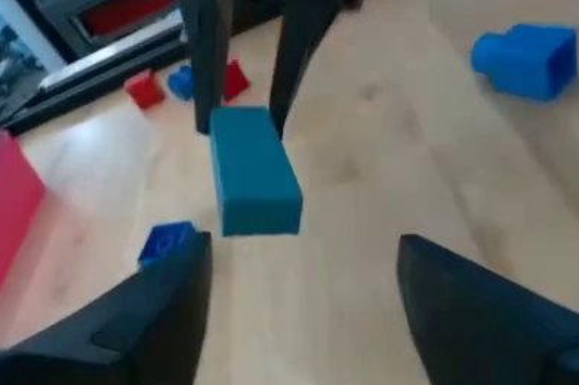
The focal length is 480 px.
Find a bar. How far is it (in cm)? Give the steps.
Pixel: (255, 172)
Edge pixels: (213, 175), (291, 167)
Span in the image = sqrt((291 - 213)^2 + (175 - 167)^2) = 78 px
Physical span ≈ 2.5 cm
Depth = focal length * physical span / span in the image = 480 * 2.5 / 78 = 15.4 cm
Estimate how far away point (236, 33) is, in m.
0.564
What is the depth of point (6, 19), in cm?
230.9
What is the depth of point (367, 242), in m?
0.273
